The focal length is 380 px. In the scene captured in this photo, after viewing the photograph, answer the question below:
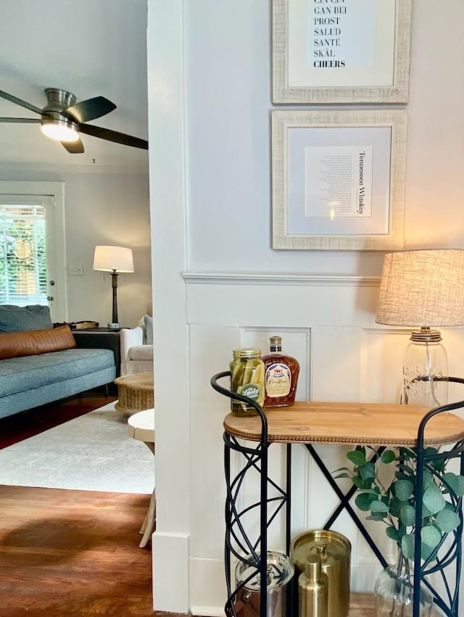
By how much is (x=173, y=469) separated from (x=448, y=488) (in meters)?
0.80

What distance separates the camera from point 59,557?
1.53 metres

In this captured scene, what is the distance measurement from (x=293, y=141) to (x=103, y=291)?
394cm

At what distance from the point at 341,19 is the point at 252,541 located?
166 cm

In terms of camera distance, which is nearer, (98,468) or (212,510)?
(212,510)

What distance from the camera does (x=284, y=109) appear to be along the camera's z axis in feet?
3.90

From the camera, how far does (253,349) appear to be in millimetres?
1086

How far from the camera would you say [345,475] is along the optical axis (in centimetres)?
109

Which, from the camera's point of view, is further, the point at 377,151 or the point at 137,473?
the point at 137,473

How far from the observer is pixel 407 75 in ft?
3.77

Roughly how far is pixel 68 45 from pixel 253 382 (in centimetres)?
245

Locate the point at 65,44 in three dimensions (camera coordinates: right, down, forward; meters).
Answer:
(-1.00, -1.59, 2.32)

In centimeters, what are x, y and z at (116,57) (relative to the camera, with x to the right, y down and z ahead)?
(-73, -159, 244)

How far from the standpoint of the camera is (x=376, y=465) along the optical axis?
3.98ft

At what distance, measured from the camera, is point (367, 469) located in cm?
103

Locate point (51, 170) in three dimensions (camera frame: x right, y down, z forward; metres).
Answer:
(-2.18, -1.66, 4.64)

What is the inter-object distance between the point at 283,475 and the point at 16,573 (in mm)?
1093

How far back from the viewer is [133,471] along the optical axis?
7.33 ft

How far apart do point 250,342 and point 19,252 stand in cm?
446

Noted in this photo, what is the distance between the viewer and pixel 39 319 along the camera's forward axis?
381cm
